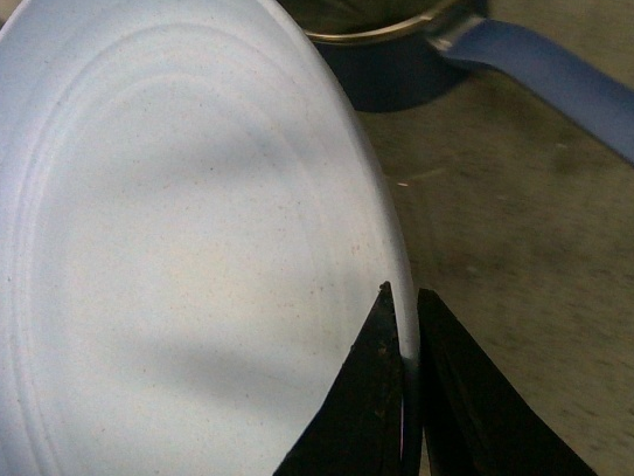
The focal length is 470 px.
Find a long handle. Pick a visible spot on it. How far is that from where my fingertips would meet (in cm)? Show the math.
Where the fingertips would meet: pixel (394, 305), depth: about 10.0 cm
Long handle: pixel (612, 112), depth: about 21.7 cm
Forward = object depth - fingertip depth = 21.7 - 10.0 = 11.7 cm
Right of the fingertips: about 11.2 cm
Down from the fingertips: about -6.4 cm
Distance = sqrt(forward^2 + right^2 + down^2) = sqrt(11.7^2 + 11.2^2 + (-6.4)^2) = 17.4 cm
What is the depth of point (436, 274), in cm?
29.9
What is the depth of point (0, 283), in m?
0.182
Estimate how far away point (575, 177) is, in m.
0.304
